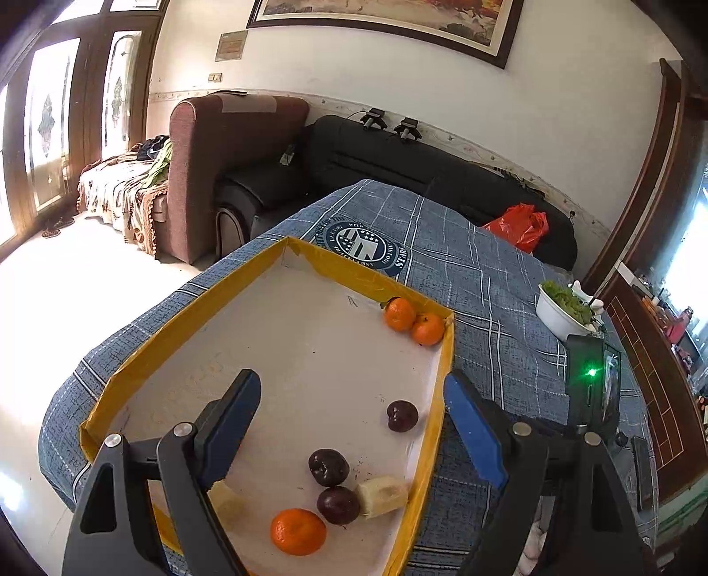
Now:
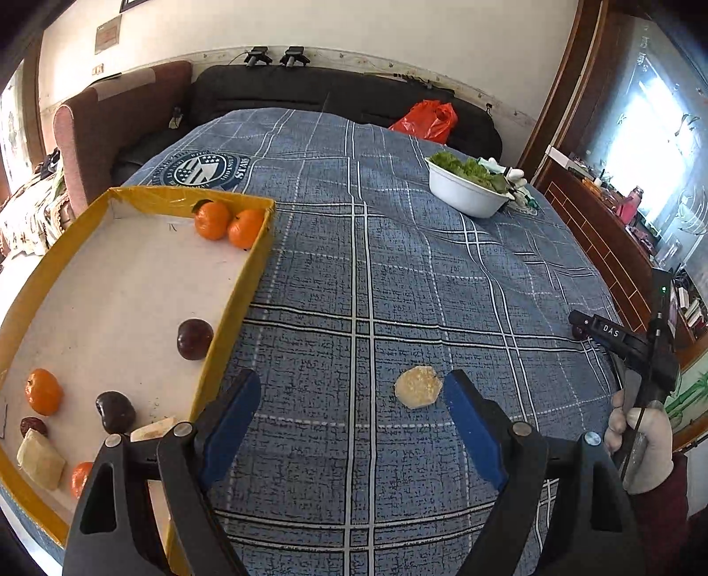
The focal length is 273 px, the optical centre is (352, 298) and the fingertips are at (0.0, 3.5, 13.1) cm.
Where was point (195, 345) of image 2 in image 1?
[404, 422]
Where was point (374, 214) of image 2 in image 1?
[505, 333]
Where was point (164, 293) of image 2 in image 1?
[358, 366]
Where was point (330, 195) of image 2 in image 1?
[475, 308]
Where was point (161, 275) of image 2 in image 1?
[353, 348]
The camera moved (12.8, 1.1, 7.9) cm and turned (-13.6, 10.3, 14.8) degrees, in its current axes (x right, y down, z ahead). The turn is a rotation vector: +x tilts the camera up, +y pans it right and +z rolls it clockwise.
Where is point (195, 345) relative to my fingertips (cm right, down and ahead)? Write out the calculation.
Same point in image 1: (404, 422)
Lens distortion: too large to triangulate
Depth by eye ~ 15.6 cm
Right of the camera ~ -10.4 cm
Down from the camera ~ 3.1 cm
Offset = (right, down, depth) - fingertips = (-10.4, 3.1, 15.6) - (0.0, 3.5, 13.1) = (-10.4, -0.4, 2.5) cm
Would closing now pinch that exact spot? no
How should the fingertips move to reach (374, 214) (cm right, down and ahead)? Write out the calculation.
Same point in image 1: (505, 333)
Lens distortion: too large to triangulate
Depth by eye ~ 30.7 cm
Right of the camera ~ 2.5 cm
Down from the camera ~ -9.8 cm
Offset = (right, down, depth) - fingertips = (2.5, -9.8, 30.7) - (0.0, 3.5, 13.1) = (2.5, -13.3, 17.6) cm
Would closing now pinch that exact spot? no
